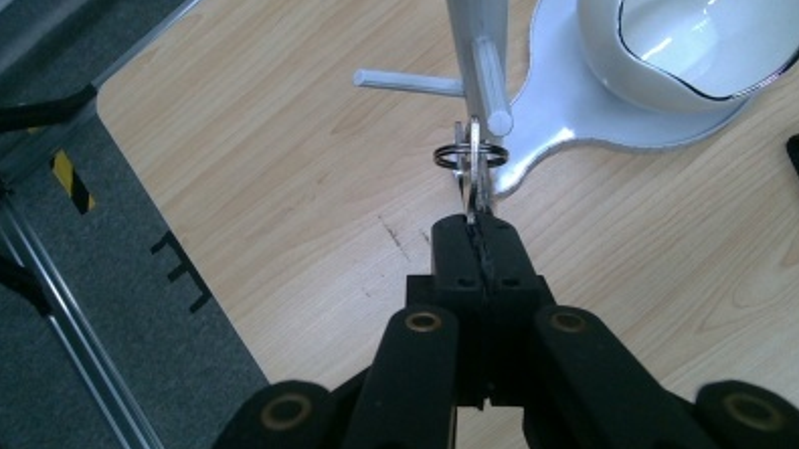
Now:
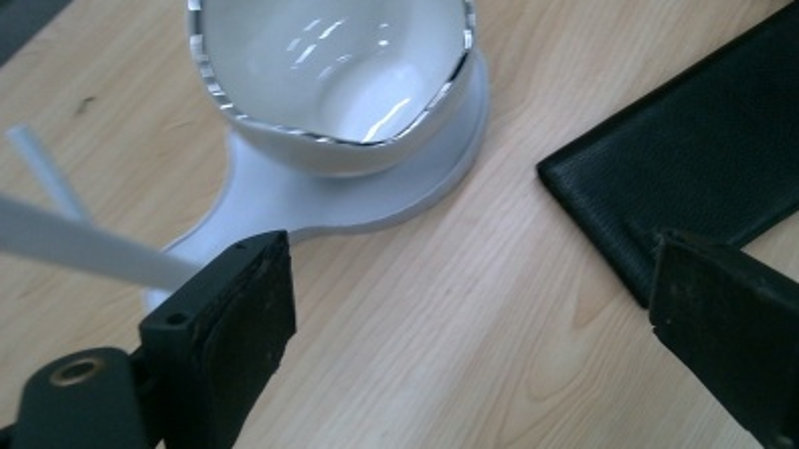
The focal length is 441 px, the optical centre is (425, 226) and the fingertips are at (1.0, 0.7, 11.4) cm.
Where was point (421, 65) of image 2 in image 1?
[720, 24]
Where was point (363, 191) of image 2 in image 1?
[640, 120]
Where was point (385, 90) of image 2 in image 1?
[684, 35]
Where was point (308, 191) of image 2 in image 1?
[596, 106]
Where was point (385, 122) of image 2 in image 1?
[683, 72]
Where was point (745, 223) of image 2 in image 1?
out of view
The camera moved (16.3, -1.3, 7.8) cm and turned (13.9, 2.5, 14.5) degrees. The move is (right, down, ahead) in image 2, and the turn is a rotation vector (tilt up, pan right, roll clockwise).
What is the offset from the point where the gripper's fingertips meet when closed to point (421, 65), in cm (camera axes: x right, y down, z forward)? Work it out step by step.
Same point in image 1: (720, 24)
Lens distortion: small
Without the rotation = (720, 24) rotated by (-13.9, -2.5, -14.5) degrees = (628, 89)
Disparity in x = 628 − 421 = 207 px
Pixels from centre = 628 − 425 = 203 px
Depth = (focal length × move right − pixels from centre × move ahead) / disparity = (441 × 16.3 − 203 × 7.8) / 207 = (7188.3 − 1583.4) / 207 = 5604.9 / 207 = 27.1 cm
Right of the camera = (x − centre x) × depth / focal length = (421 − 425) × 27.1 / 441 = -0.2 cm
Down from the camera = (y − centre y) × depth / focal length = (65 − 226) × 27.1 / 441 = -9.9 cm
Offset = (right, down, depth) − fingertips = (-0.2, -9.9, 27.1) − (1.0, 0.7, 11.4) = (-1.2, -10.6, 15.7) cm
Between the fingers? no
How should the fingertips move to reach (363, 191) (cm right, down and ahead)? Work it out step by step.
Same point in image 1: (640, 120)
Lens distortion: small
Without the rotation = (640, 120) rotated by (-13.9, -2.5, -14.5) degrees = (591, 184)
Disparity in x = 591 − 363 = 228 px
Pixels from centre = 591 − 425 = 166 px
Depth = (focal length × move right − pixels from centre × move ahead) / disparity = (441 × 16.3 − 166 × 7.8) / 228 = (7188.3 − 1294.8) / 228 = 5893.5 / 228 = 25.8 cm
Right of the camera = (x − centre x) × depth / focal length = (363 − 425) × 25.8 / 441 = -3.6 cm
Down from the camera = (y − centre y) × depth / focal length = (191 − 226) × 25.8 / 441 = -2.0 cm
Offset = (right, down, depth) − fingertips = (-3.6, -2.0, 25.8) − (1.0, 0.7, 11.4) = (-4.6, -2.7, 14.4) cm
Between the fingers? no
